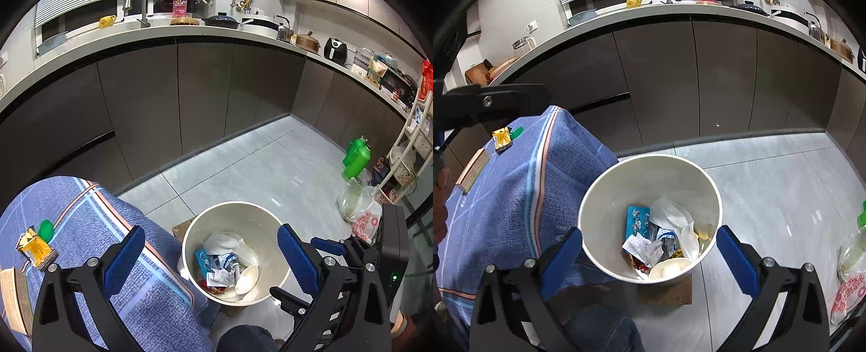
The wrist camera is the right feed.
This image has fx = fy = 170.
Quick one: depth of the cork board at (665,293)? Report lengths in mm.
About 323 mm from the camera.
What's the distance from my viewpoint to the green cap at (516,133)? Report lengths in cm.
The green cap at (516,133) sits about 25.6 cm away.
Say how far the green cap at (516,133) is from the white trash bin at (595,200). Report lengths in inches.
Estimated: 9.2 in.
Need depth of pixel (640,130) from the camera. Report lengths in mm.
I'd estimate 876 mm.
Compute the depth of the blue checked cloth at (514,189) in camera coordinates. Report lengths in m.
Around 0.135 m.
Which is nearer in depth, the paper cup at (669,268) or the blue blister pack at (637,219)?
Pretty sure it's the paper cup.
